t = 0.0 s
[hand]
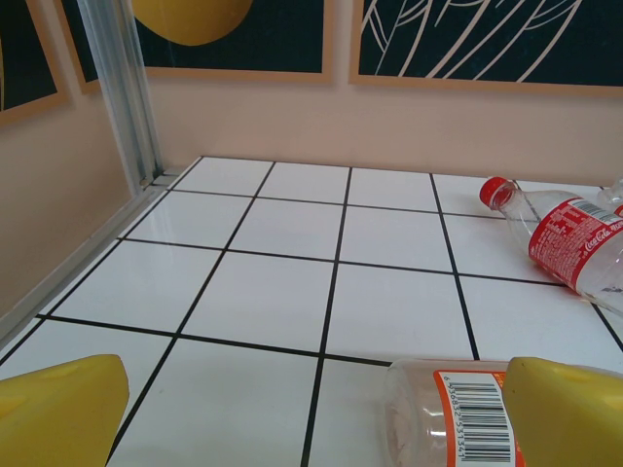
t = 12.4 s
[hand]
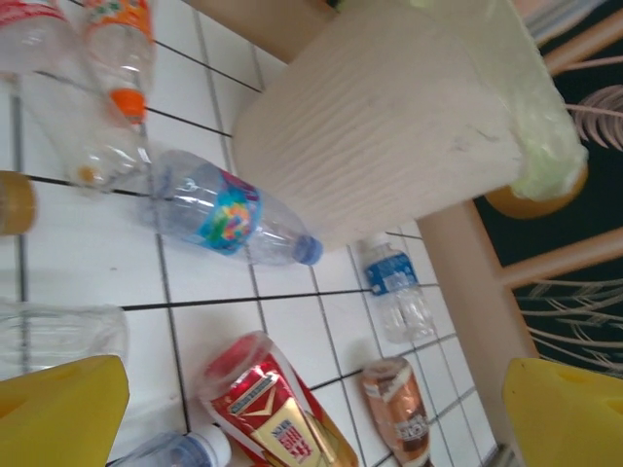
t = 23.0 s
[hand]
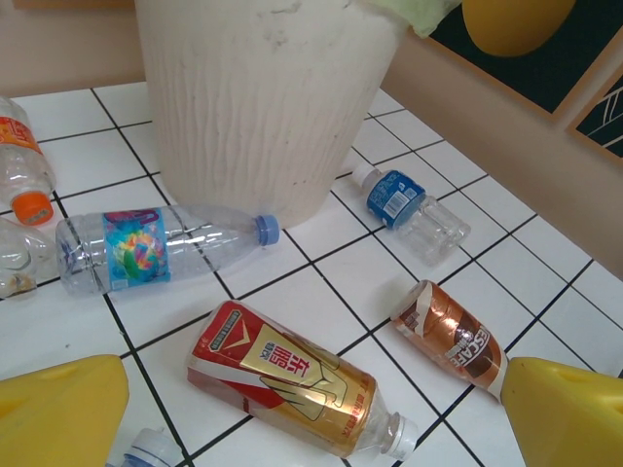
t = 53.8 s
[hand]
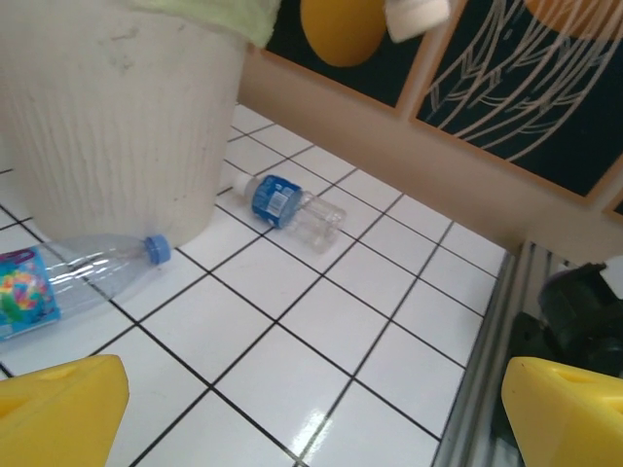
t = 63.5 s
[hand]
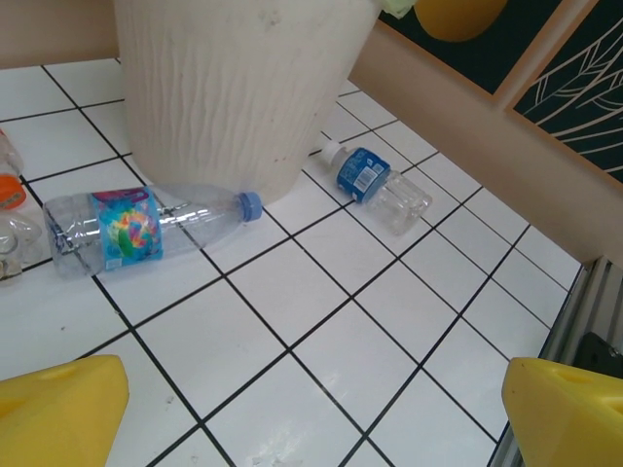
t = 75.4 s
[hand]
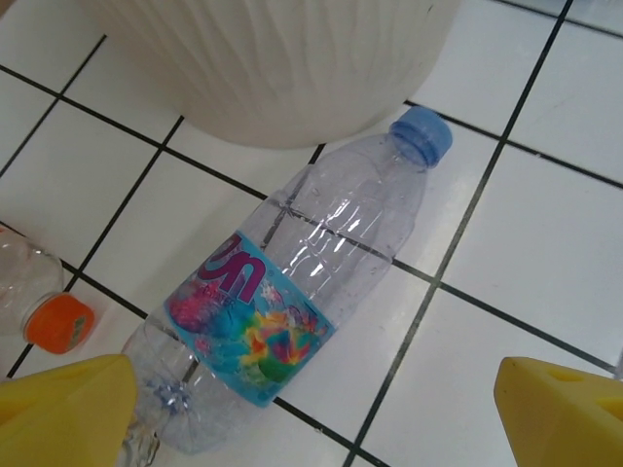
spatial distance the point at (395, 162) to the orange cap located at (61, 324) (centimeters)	20
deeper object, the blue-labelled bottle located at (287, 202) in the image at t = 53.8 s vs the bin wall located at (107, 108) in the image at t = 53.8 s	blue-labelled bottle
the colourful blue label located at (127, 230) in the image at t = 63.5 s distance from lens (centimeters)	32
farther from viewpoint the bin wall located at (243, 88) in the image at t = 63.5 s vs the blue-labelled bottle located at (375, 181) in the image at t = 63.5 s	blue-labelled bottle
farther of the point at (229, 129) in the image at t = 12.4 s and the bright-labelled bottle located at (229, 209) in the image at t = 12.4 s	point at (229, 129) in the image at t = 12.4 s
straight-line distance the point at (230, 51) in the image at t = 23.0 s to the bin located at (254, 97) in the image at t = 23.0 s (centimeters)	4
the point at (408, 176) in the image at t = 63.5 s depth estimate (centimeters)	62
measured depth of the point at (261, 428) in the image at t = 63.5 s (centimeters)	31
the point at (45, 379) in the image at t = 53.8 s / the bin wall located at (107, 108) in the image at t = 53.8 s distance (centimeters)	29
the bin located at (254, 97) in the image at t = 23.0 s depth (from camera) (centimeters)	30
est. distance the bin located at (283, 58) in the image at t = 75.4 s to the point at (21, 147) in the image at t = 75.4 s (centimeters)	23
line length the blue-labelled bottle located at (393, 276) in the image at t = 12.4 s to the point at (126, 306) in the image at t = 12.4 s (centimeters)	35
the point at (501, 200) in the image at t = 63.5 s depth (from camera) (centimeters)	67
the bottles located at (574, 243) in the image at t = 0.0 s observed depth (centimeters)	28
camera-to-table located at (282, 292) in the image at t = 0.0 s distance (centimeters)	30
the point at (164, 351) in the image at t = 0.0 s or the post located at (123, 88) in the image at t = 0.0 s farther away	post located at (123, 88) in the image at t = 0.0 s
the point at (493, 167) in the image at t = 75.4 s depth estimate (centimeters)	23
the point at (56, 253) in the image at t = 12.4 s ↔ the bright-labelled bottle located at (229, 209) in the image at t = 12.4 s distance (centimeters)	13
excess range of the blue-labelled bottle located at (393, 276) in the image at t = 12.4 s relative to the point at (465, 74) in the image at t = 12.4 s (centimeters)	25
